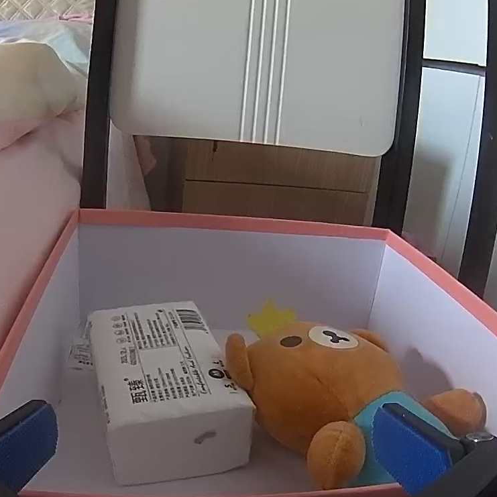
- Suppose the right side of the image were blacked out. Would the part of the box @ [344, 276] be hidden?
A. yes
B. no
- A. yes
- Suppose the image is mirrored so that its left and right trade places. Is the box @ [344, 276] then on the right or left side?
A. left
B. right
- A. left
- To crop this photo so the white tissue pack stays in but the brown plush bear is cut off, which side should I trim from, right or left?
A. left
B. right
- B. right
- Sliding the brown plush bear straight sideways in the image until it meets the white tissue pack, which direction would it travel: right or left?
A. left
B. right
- A. left
